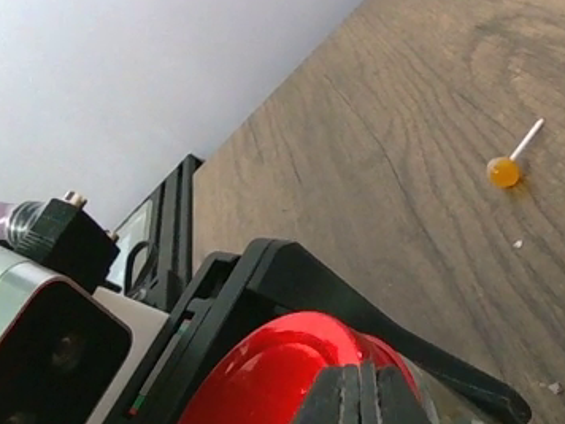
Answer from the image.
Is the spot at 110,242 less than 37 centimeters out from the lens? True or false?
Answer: True.
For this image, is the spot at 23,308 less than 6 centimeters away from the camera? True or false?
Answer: False.
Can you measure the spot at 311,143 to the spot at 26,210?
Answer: 33.6 centimeters.
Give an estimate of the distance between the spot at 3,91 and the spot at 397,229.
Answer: 48.0 centimeters.
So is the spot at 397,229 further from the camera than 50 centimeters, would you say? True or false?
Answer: False.
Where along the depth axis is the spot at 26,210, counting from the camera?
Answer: 15.6 centimeters.
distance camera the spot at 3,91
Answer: 64.4 centimeters.
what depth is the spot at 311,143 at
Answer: 47.7 centimeters.
